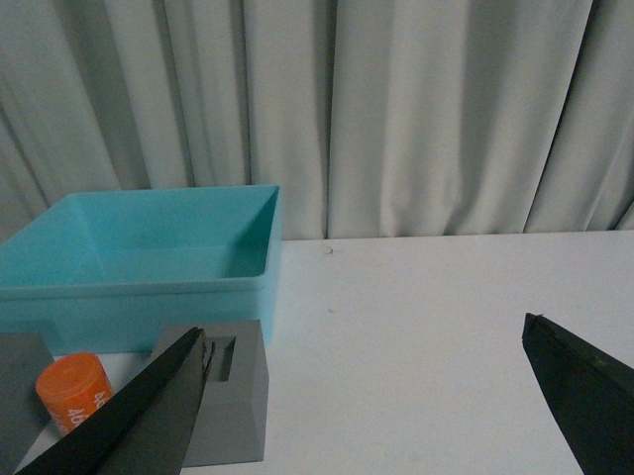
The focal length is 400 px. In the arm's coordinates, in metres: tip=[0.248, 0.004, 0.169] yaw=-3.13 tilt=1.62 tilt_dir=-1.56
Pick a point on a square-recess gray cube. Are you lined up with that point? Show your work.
Square-recess gray cube: at (25, 355)
Going straight down, the gripper lands: below the image
Gap right in the image ≈ -0.263 m
Gap up in the image ≈ 0.172 m
Image right, in the arm's axes = (cos(yaw), sin(yaw)) = (cos(-3.13), sin(-3.13)) = (-1.000, -0.012)
Image up, in the arm's axes = (-sin(yaw), cos(yaw)) = (0.012, -1.000)
Move = gap right × image right + gap up × image up = -0.263 × (-1.000, -0.012) + 0.172 × (0.012, -1.000) = (0.265, -0.169) m
Target = tip + move = (0.248, 0.004) + (0.265, -0.169) = (0.513, -0.165) m
Distance to move = √(0.265² + (-0.169)²) = 0.314 m
Lined up (within 0.02 m)? 0.314 ≥ 0.02, so no
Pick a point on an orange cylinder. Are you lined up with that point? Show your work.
Orange cylinder: at (73, 386)
Going straight down, the gripper lands: below the image
Gap right in the image ≈ -0.200 m
Gap up in the image ≈ 0.136 m
Image right, in the arm's axes = (cos(yaw), sin(yaw)) = (cos(-3.13), sin(-3.13)) = (-1.000, -0.012)
Image up, in the arm's axes = (-sin(yaw), cos(yaw)) = (0.012, -1.000)
Move = gap right × image right + gap up × image up = -0.200 × (-1.000, -0.012) + 0.136 × (0.012, -1.000) = (0.202, -0.134) m
Target = tip + move = (0.248, 0.004) + (0.202, -0.134) = (0.450, -0.130) m
Distance to move = √(0.202² + (-0.134)²) = 0.242 m
Lined up (within 0.02 m)? 0.242 ≥ 0.02, so no
